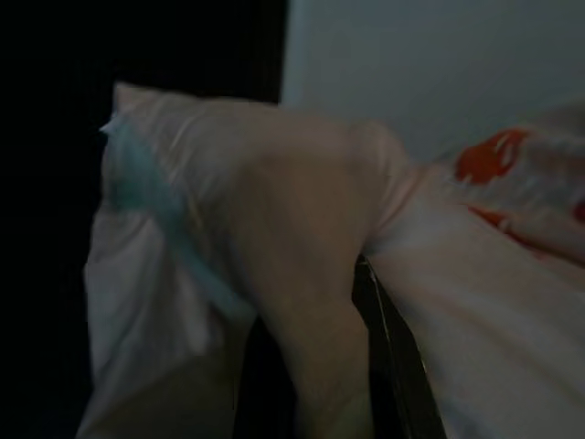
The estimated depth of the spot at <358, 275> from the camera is 0.075 m.
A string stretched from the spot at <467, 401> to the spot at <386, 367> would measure 0.026 m.
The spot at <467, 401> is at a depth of 0.077 m.
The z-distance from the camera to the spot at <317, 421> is 0.061 m.
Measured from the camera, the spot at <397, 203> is 0.109 m away.
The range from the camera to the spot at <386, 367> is 0.065 m.
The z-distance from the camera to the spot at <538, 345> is 0.088 m.
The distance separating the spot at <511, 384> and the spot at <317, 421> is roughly 0.047 m.
